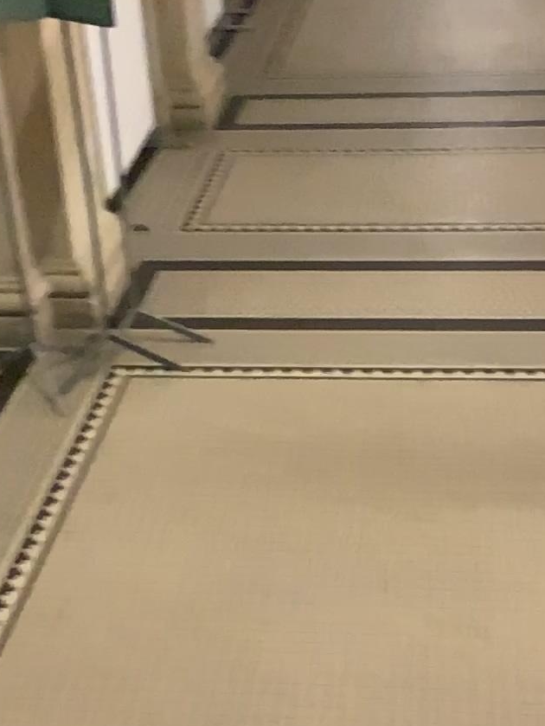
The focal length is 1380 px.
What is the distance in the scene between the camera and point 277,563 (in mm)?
4364

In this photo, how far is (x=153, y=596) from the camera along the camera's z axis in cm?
425

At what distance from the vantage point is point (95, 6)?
4.88 m

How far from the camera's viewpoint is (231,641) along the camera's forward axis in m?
4.04

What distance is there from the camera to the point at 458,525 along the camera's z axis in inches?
176

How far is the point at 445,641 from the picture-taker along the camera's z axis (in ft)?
13.0

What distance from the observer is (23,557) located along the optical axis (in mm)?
4453
